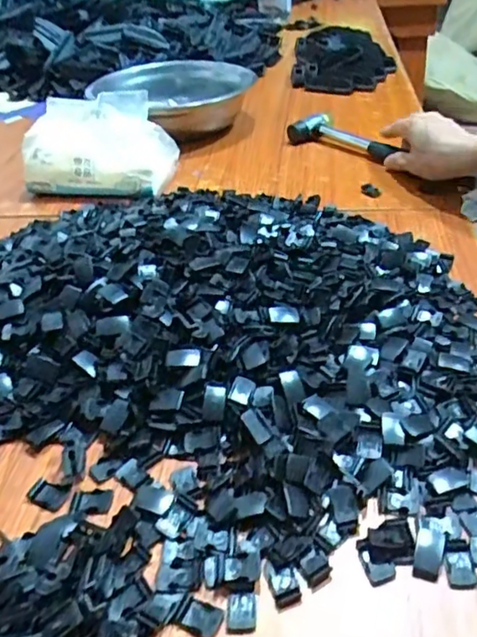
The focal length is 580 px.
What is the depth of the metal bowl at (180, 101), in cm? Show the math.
Edges: (84, 93), (253, 86)
Real size ≈ 21.5 cm
Size in pixels = √((253 - 84)² + (93 - 86)²) = 169 px
Distance = focal length · real size / size in pixels = 580 · 21.5 / 169 = 73.8 cm
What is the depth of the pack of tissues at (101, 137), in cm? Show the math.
Edges: (21, 148), (179, 149)
Real size ≈ 15.7 cm
Size in pixels = √((179 - 21)² + (149 - 148)²) = 158 px
Distance = focal length · real size / size in pixels = 580 · 15.7 / 158 = 57.6 cm
